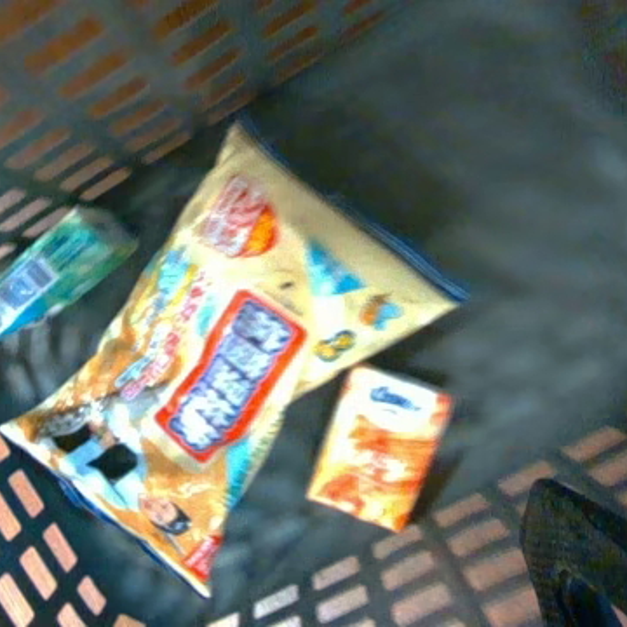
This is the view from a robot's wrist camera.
Scanning this photo from top to bottom, which of the small orange card located at column 389, row 425 or the yellow packet located at column 284, row 288 do you reach last?
Options: the yellow packet | the small orange card
Answer: the small orange card
If the small orange card located at column 389, row 425's image x-coordinate (increasing rightward) were mistakenly reported using the yellow packet located at column 284, row 288's, would the value be too small or too large?
Options: too small | too large
Answer: too small
Would moving the gripper leftward in the image take it from the yellow packet located at column 284, row 288 toward the small orange card located at column 389, row 425?
Options: yes | no
Answer: no
